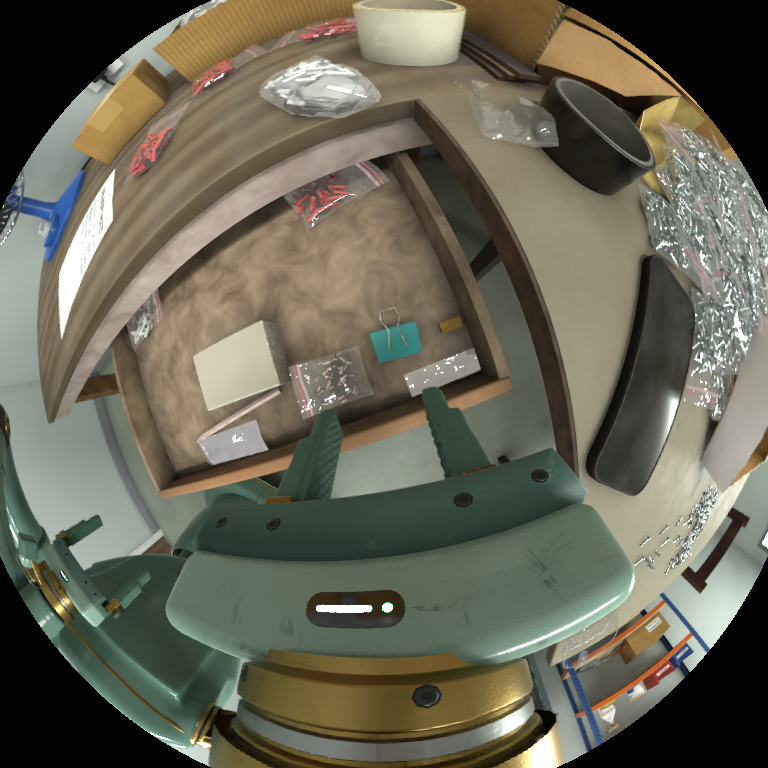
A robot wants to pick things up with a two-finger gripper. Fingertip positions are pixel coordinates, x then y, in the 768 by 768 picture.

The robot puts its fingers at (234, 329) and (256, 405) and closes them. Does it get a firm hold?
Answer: Yes

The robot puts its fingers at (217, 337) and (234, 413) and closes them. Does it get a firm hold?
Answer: Yes

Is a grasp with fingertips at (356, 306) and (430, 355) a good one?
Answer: No

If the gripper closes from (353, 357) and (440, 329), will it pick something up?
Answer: No

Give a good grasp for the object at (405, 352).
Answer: [[363, 345], [429, 333]]

